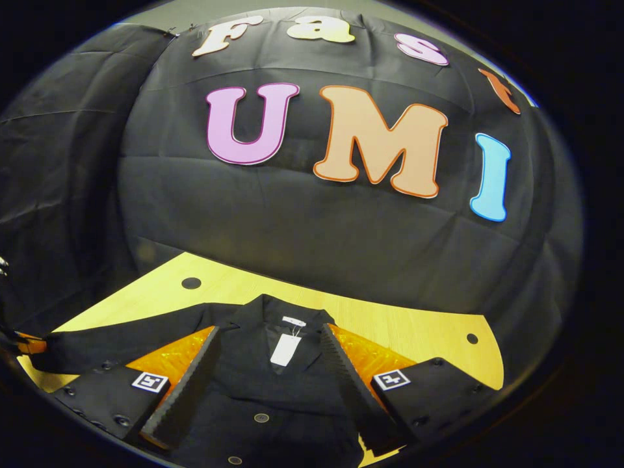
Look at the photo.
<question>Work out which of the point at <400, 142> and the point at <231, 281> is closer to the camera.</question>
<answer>point at <400, 142></answer>
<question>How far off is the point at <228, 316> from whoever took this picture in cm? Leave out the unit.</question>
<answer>40.7</answer>
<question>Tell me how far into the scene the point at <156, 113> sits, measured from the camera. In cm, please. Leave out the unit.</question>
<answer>52.3</answer>
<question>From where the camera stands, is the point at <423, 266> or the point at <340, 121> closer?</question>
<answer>point at <340, 121></answer>
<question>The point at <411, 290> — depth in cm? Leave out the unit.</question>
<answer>61.4</answer>
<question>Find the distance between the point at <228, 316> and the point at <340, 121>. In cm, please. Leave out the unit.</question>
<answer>60.0</answer>
